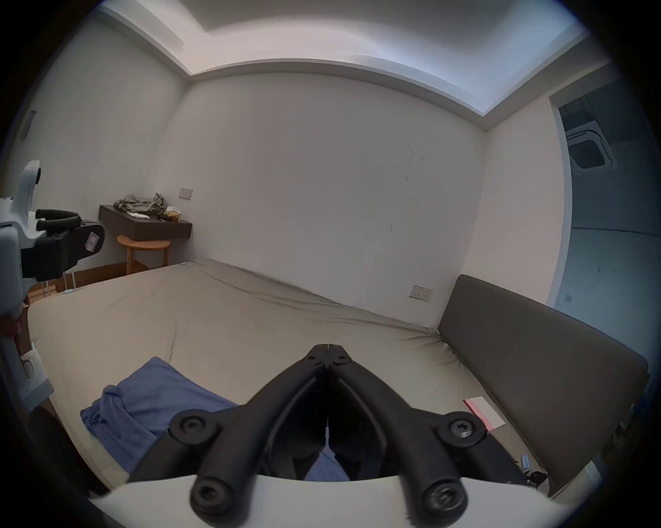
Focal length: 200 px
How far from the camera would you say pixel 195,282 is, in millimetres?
Along the camera's viewing axis, pixel 195,282 is 980 mm out.
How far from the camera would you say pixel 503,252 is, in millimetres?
Along the camera's viewing axis, pixel 503,252 is 920 mm out.
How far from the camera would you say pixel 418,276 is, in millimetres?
Along the camera's viewing axis, pixel 418,276 is 1374 mm out.
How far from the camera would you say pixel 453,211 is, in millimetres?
Along the camera's viewing axis, pixel 453,211 is 1287 mm out.
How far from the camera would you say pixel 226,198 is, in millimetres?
Along the camera's viewing axis, pixel 226,198 is 1403 mm out.
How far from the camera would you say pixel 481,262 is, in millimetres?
Along the camera's viewing axis, pixel 481,262 is 1124 mm out.
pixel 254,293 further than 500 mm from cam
Yes
